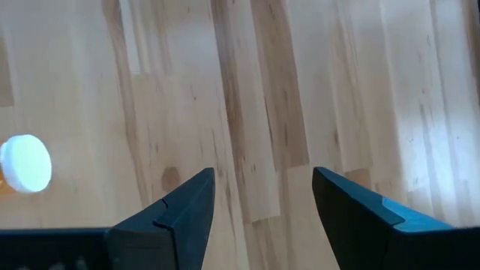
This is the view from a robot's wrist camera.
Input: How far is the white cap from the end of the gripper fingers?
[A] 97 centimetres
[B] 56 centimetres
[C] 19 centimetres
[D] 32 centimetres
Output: C
